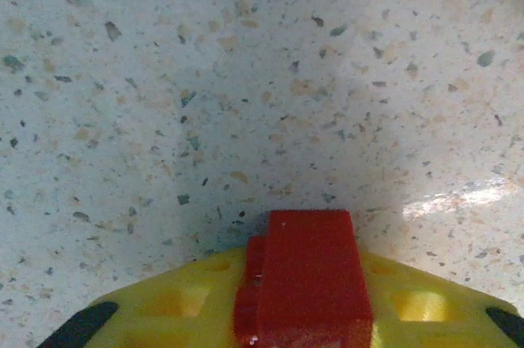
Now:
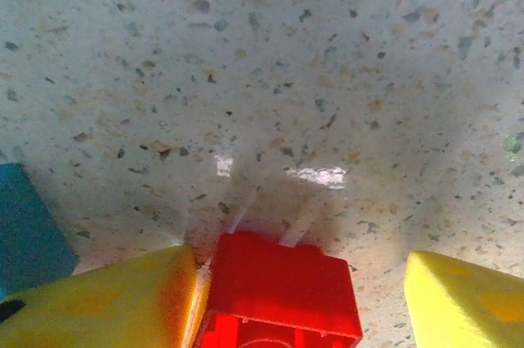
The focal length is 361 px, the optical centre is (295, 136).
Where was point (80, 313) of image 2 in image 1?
on the gripper
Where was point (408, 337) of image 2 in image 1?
out of view
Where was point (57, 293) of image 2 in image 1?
on the gripper
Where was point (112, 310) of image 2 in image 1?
on the gripper
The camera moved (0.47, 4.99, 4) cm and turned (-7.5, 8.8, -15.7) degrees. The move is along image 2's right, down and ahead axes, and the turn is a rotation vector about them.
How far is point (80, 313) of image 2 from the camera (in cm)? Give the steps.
Same point in image 1: it moves with the camera, so can't triangulate
Depth: about 6.0 cm
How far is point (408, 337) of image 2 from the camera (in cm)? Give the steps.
Same point in image 1: out of view, so can't triangulate
Depth: about 11.4 cm
